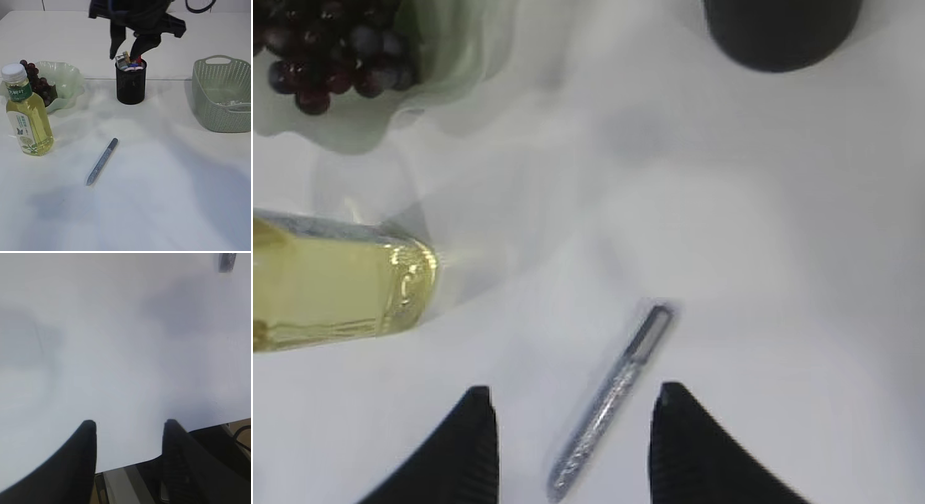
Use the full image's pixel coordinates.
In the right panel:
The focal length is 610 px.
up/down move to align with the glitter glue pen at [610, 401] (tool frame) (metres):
down: 0.132
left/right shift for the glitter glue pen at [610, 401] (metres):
right: 0.026
